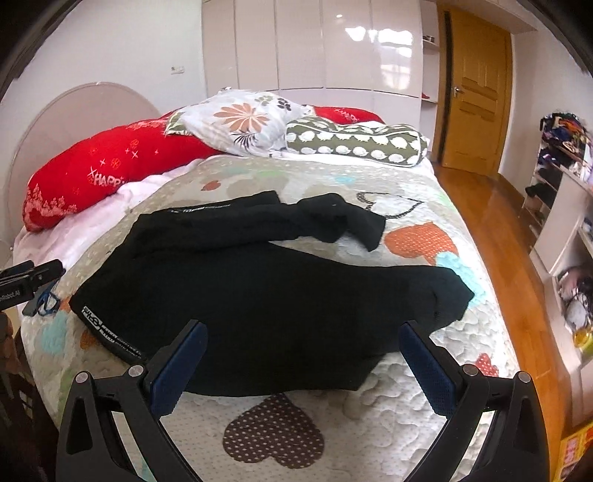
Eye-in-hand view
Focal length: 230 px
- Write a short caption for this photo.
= Robot grippers facing a bed in a bedroom
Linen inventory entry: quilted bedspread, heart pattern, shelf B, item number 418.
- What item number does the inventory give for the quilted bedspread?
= The quilted bedspread is listed as item number 418.
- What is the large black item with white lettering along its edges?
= It is a piece of black clothing, spread out on the bed.
- What depth would a depth sensor at the camera report for the floral pillow seen at [241, 122]? In centimeters, please. Digits only.
= 61.1
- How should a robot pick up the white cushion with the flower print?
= Pinch a corner gently and lift slowly
